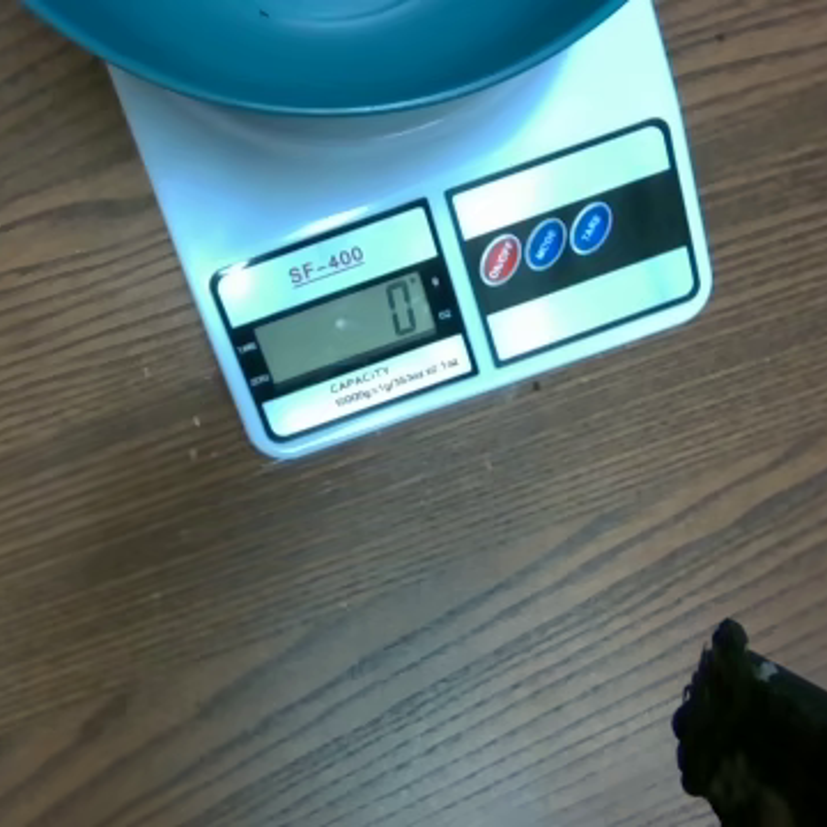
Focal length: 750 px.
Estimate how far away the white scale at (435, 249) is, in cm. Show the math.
Physical span ≈ 15.1 cm
Edge pixels: (184, 268), (683, 132)
Span in the image = sqrt((683 - 184)^2 + (268 - 132)^2) = 517 px
Depth = focal length * physical span / span in the image = 750 * 15.1 / 517 = 21.9 cm
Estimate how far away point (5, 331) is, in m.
0.239
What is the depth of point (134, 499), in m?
0.249
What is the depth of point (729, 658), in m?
0.091
